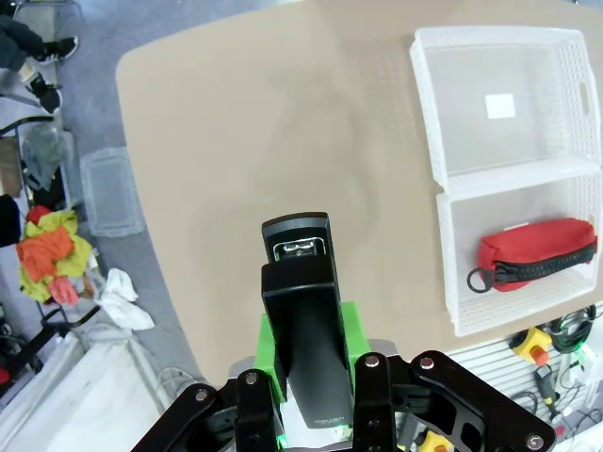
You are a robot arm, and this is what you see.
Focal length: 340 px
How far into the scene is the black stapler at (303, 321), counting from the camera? Somewhere near 4.7 in.
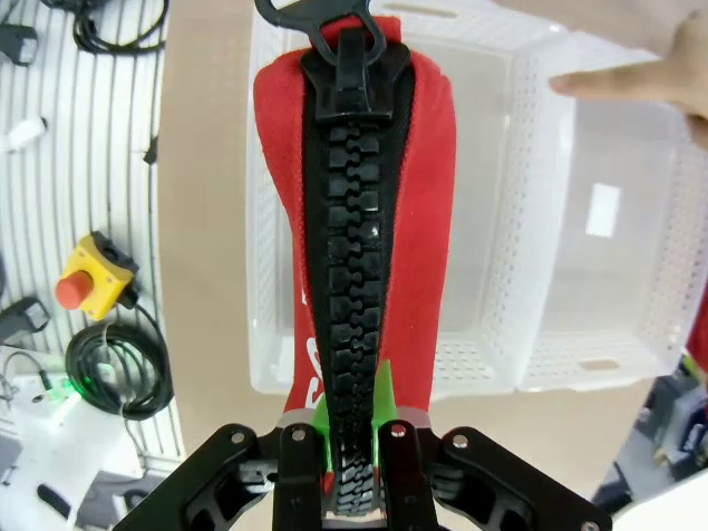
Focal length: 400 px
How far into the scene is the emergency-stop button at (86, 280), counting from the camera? Somewhere near 15.4 in.
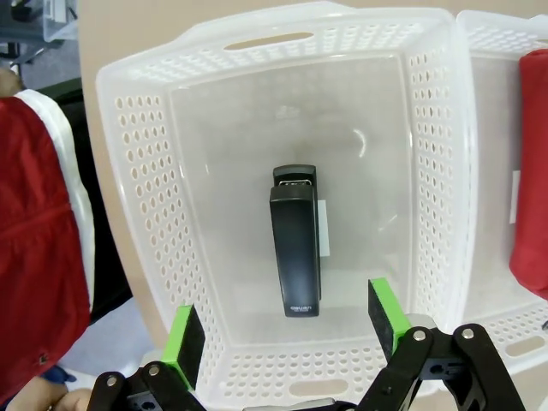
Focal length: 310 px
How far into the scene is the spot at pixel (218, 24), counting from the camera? Somewhere near 5.5 in.
